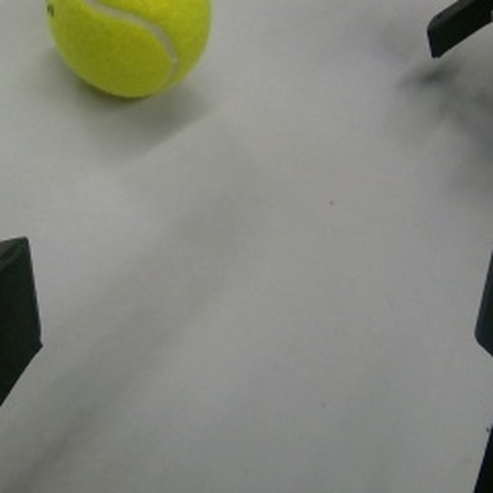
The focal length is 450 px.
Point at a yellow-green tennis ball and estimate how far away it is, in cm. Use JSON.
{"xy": [132, 42], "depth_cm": 16.1}
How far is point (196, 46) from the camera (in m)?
0.176
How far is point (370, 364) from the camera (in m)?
0.187
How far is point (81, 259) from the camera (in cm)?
16.5
